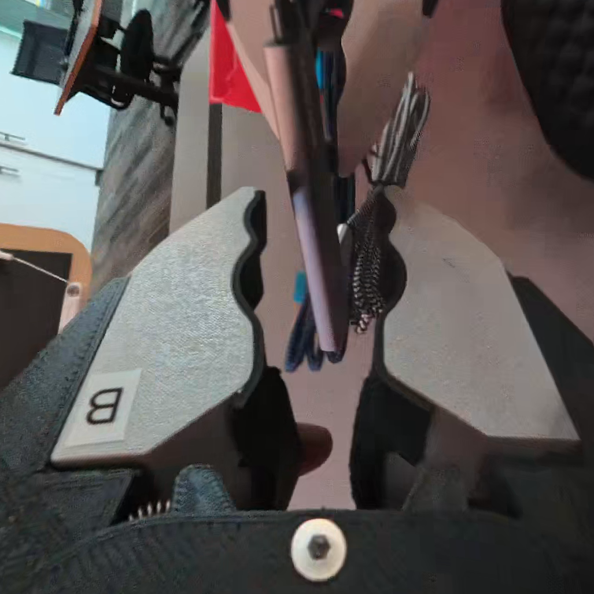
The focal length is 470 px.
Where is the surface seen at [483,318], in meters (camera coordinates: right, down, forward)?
(0.034, 0.003, 0.083)

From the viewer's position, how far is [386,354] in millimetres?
78

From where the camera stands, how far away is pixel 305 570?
5.4cm

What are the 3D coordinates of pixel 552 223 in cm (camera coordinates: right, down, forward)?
(14.4, -4.3, 24.7)

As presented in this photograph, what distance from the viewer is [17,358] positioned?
19.23 inches

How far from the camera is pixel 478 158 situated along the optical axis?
11.43 inches

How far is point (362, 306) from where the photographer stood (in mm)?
180

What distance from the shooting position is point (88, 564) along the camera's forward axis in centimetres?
5.5

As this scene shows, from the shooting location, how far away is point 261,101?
0.15 meters

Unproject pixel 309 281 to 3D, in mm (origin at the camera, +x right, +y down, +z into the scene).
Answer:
(5, -7, 151)

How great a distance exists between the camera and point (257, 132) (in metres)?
0.57

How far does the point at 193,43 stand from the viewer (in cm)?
302.4
